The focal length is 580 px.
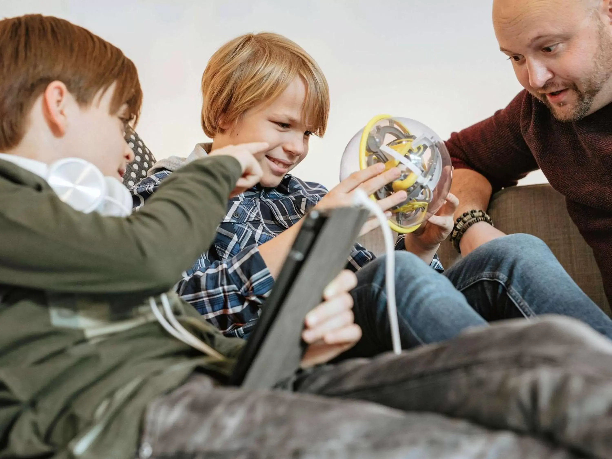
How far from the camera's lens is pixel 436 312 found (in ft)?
2.63

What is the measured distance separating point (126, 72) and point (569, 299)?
2.53 ft

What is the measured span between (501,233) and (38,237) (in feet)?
3.77

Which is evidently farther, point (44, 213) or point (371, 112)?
point (371, 112)

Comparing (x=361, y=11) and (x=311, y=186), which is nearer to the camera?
(x=311, y=186)

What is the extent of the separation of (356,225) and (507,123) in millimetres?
1073

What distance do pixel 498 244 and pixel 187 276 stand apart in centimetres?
58

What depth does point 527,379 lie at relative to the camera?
0.47 meters

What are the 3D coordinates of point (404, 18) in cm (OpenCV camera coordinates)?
(38, -82, 224)

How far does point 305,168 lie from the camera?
2.32m

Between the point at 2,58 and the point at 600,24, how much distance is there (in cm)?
121

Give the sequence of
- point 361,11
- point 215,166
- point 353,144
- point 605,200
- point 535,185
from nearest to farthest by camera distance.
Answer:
point 215,166 → point 353,144 → point 605,200 → point 535,185 → point 361,11

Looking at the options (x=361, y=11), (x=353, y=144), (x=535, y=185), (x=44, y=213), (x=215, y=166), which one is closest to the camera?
(x=44, y=213)

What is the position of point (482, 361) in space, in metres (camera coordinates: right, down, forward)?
(0.16, 0.12, 0.52)

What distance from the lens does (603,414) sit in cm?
42

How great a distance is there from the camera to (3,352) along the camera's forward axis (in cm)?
62

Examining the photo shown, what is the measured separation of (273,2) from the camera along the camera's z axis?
7.39 ft

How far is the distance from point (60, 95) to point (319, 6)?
168cm

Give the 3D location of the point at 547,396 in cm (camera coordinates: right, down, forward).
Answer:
(19, 13, 46)

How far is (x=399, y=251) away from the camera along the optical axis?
939mm

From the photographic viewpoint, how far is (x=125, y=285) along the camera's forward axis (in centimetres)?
62

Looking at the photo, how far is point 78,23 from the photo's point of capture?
85.9 inches

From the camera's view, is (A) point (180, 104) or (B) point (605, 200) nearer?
(B) point (605, 200)
